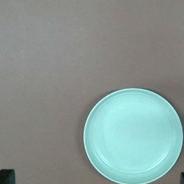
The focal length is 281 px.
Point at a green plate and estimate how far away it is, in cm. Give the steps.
Position in the image: (133, 136)
Opposite edges: (83, 136), (183, 136)
Size in pixels = 183 - 83 = 100 px
True size ≈ 20.2 cm
Depth = focal length * true size / size in pixels = 281 * 20.2 / 100 = 56.8 cm
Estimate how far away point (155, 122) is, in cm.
58.1
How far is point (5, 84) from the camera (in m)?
0.582
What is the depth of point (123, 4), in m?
0.569
